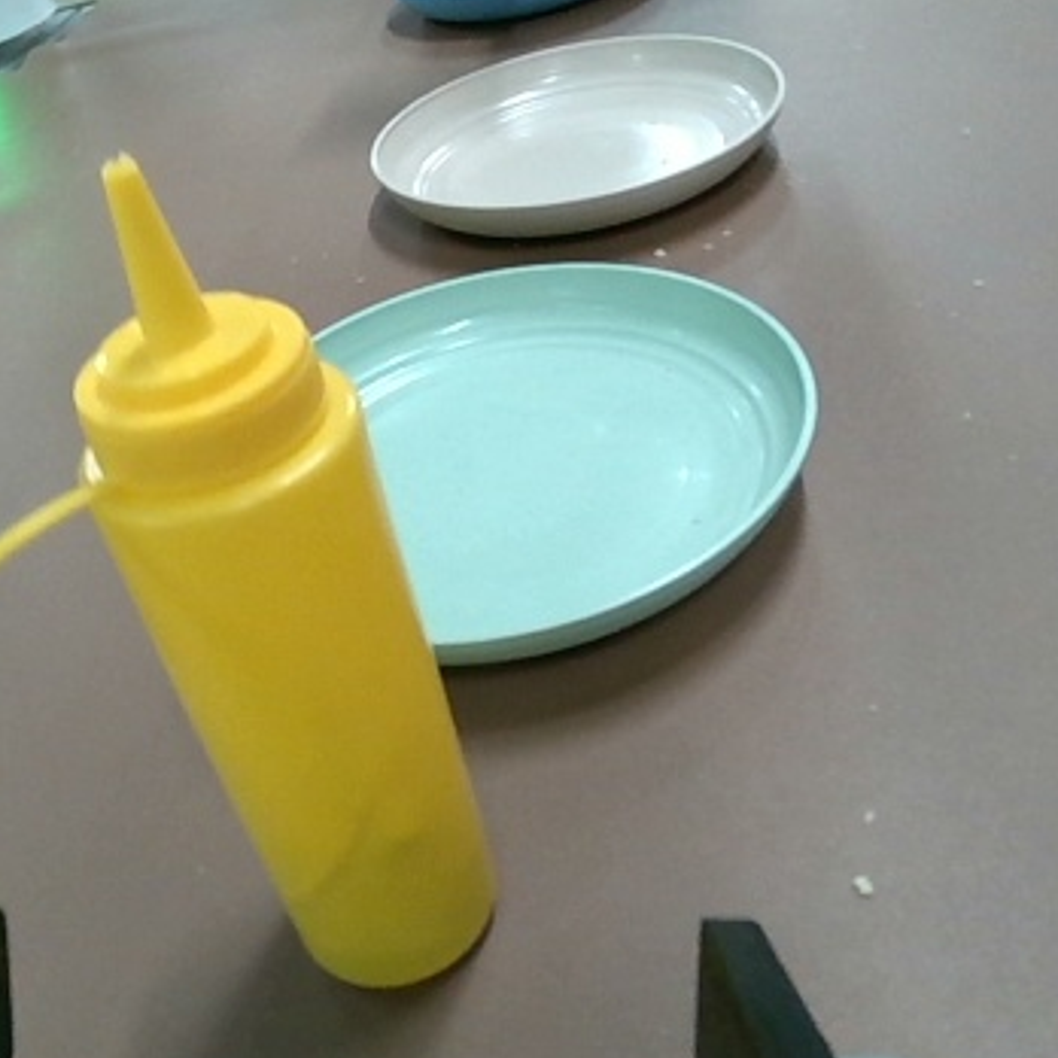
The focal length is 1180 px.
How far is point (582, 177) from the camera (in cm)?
53.9
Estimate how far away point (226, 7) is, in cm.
96.7
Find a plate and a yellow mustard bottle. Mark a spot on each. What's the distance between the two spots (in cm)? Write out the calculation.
Plate: pixel (573, 138), depth ≈ 57.0 cm
Yellow mustard bottle: pixel (229, 466), depth ≈ 17.2 cm
Gap across the image ≈ 20.0 cm
Depth gap = 57.0 - 17.2 = 39.8 cm
Straight-line distance = √(gap across the image² + depth gap²) = √(20.0² + 39.8²) = 44.5 cm
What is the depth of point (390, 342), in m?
0.445
